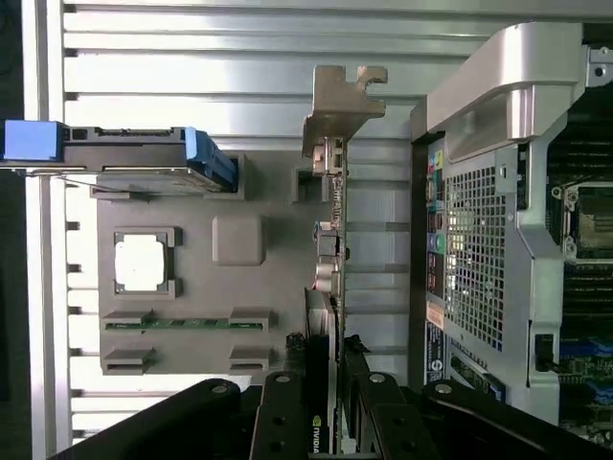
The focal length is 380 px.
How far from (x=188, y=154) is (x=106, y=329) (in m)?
0.21

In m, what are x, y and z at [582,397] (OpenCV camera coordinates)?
(0.259, 0.152, 0.348)

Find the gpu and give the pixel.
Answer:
(326, 260)

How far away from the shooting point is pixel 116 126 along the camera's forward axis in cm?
35.1

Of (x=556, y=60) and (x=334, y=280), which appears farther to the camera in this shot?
(x=556, y=60)

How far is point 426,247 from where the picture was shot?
0.34 metres

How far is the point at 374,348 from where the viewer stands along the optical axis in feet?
1.19

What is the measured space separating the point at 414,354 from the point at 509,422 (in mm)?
282

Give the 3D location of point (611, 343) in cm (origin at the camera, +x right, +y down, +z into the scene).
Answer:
(28.5, 10.2, 34.7)

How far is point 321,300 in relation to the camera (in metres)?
0.15

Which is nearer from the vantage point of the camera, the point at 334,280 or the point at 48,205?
the point at 334,280

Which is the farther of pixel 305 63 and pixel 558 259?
pixel 305 63

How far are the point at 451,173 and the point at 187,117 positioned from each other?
0.24 metres

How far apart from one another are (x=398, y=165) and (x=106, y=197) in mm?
260

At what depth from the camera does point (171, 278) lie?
0.34 metres

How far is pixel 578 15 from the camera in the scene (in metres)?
0.35

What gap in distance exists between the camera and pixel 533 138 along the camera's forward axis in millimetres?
198

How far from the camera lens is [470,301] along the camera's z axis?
10.23 inches
